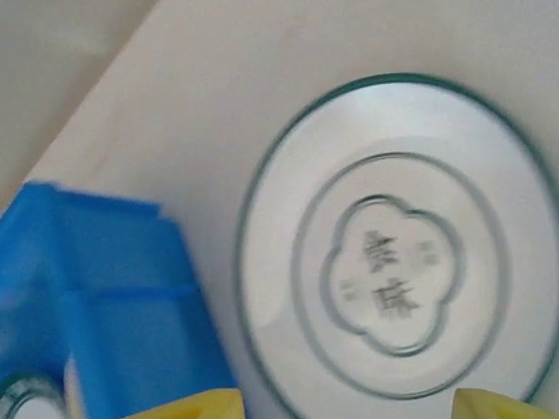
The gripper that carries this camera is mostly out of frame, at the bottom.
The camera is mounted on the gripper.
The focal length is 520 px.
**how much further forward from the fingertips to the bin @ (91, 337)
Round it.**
Around 12 cm

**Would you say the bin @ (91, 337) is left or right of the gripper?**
Left

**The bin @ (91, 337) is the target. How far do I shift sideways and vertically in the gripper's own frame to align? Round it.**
Left: 12 cm; down: 8 cm

